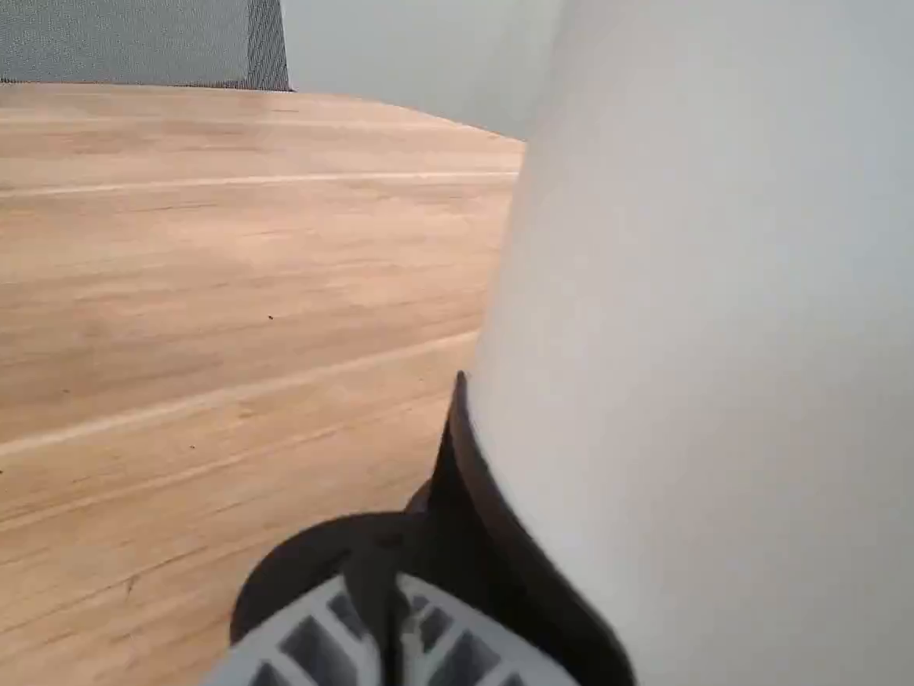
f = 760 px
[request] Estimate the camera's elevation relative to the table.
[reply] ~108 millimetres
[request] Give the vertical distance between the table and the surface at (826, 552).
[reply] ~72 millimetres
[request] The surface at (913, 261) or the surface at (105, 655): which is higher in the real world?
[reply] the surface at (913, 261)
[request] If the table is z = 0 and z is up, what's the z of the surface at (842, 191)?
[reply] ~101 millimetres
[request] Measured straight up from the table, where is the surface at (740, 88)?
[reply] ~106 millimetres
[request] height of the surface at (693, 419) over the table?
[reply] ~76 millimetres
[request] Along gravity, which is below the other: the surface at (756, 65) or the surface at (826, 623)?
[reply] the surface at (826, 623)
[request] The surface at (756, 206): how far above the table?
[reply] ~97 millimetres
